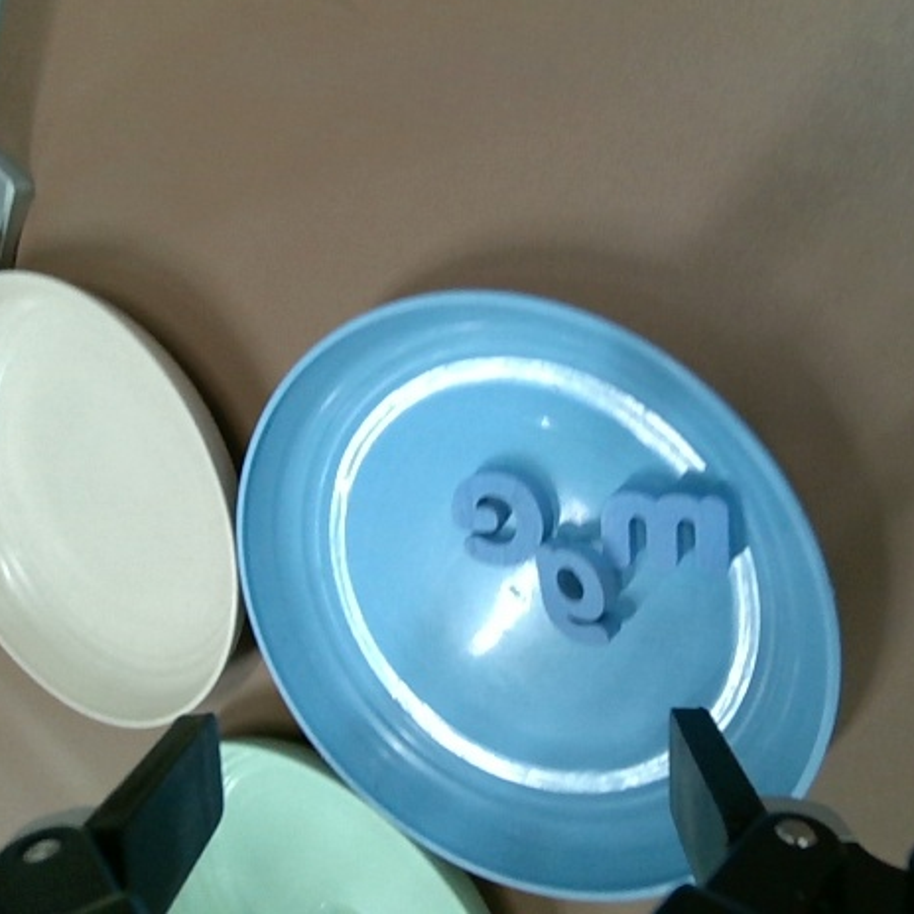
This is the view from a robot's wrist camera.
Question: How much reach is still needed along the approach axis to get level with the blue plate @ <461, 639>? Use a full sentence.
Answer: Only counting the approach direction, the blue plate @ <461, 639> is forward of the fingertip plane by 9.7 centimeters.

